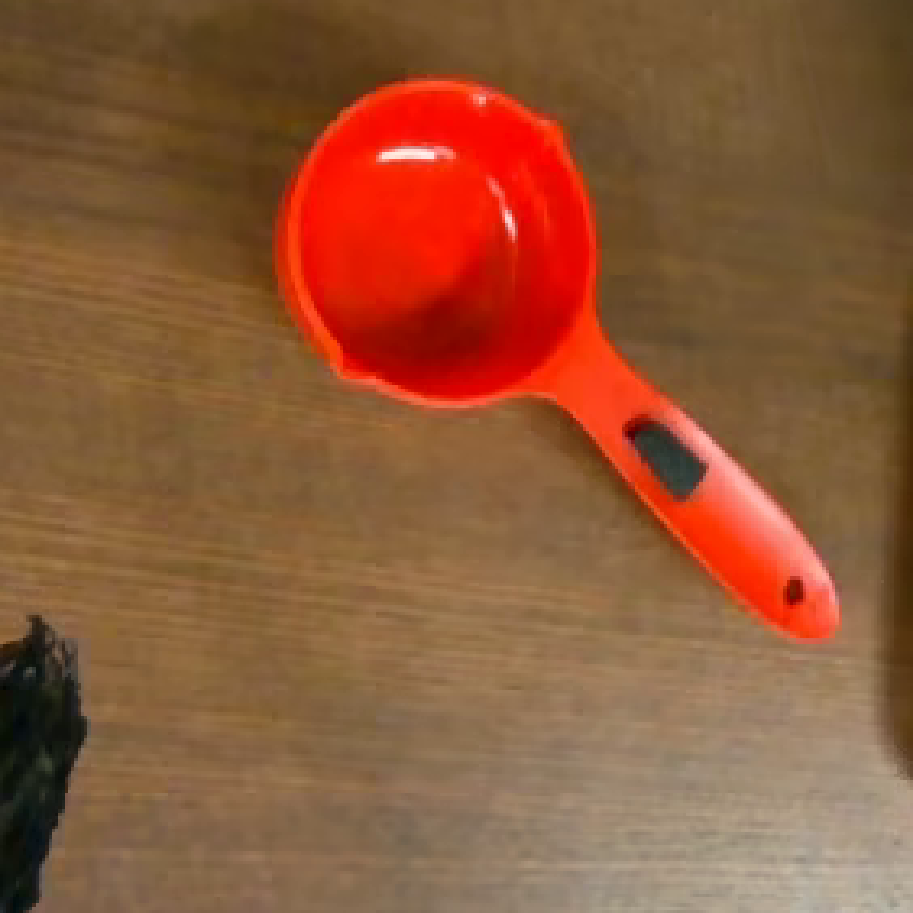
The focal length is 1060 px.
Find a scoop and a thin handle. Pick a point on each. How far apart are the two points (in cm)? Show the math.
Scoop: pixel (435, 244), depth: about 21.5 cm
Thin handle: pixel (730, 522), depth: about 21.7 cm
Offset across the image: about 8.3 cm
Depth offset = 21.7 - 21.5 = 0.2 cm
Straight-line distance = sqrt(offset across the image^2 + depth offset^2) = sqrt(8.3^2 + 0.2^2) = 8.3 cm
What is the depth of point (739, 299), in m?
0.246
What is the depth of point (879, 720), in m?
0.243
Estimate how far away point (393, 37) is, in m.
0.226
